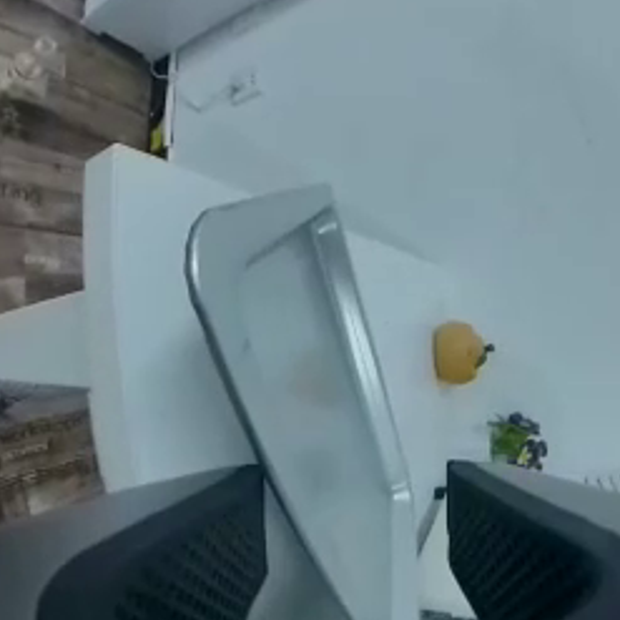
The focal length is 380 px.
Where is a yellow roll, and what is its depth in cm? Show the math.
Pixel: (460, 355)
Opposite edges: (463, 322), (463, 385)
Size in pixels = 385 - 322 = 63 px
Actual size ≈ 9.7 cm
Depth = focal length * actual size / size in pixels = 380 * 9.7 / 63 = 58.5 cm
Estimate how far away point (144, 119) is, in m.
0.97
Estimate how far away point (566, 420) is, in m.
0.58
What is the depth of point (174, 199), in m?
0.15
